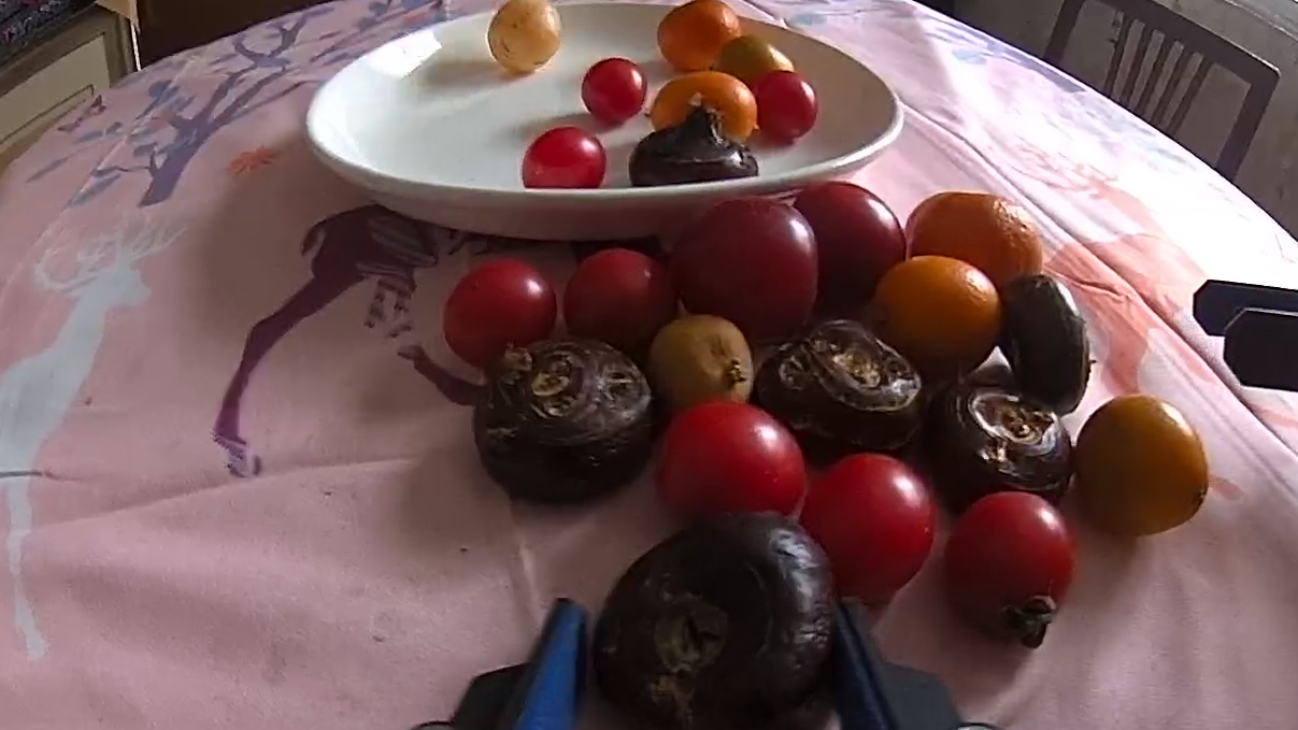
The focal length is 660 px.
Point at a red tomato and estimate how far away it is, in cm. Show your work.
Pixel: (870, 527)
Edge pixels: (840, 461), (908, 582)
Apparent span = √((908 - 840)² + (582 - 461)²) = 139 px
Actual span ≈ 2.8 cm
Distance = focal length × actual span / apparent span = 660 × 2.8 / 139 = 13.3 cm
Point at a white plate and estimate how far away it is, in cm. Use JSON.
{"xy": [391, 145], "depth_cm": 23.7}
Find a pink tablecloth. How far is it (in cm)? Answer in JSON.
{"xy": [176, 586], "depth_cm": 11.9}
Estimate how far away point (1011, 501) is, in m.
0.127
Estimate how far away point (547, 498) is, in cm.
14.2
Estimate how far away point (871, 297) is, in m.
0.186
